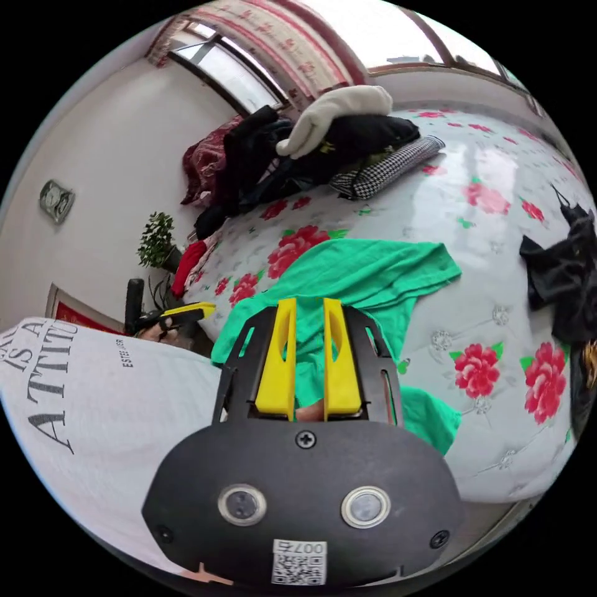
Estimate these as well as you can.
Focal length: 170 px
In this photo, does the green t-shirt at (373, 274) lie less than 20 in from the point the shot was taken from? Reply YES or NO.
YES
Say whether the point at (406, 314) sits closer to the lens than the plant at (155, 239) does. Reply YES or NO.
YES
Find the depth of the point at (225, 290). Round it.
The depth is 64 cm.
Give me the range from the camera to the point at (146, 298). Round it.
Around 126 cm.
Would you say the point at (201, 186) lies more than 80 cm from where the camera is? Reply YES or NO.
YES
